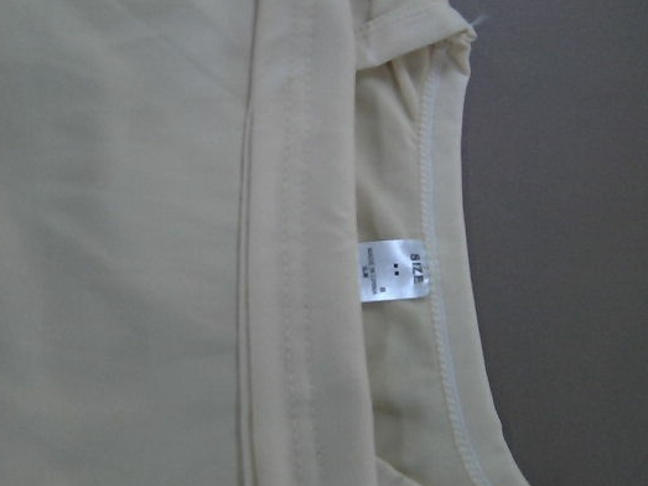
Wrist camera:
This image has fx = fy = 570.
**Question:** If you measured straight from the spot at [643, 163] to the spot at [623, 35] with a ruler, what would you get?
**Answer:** Around 5.4 cm.

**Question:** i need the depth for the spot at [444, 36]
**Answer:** I'd say 21.0 cm.

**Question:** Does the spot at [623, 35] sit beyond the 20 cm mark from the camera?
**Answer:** yes

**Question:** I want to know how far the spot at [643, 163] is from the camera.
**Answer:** I'd estimate 22.6 cm.

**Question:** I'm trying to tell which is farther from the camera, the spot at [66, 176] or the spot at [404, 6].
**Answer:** the spot at [404, 6]

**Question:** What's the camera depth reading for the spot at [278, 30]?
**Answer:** Around 20.4 cm.

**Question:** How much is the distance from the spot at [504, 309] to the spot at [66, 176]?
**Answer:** That's roughly 15.6 cm.

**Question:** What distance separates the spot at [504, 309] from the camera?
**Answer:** About 20.6 cm.

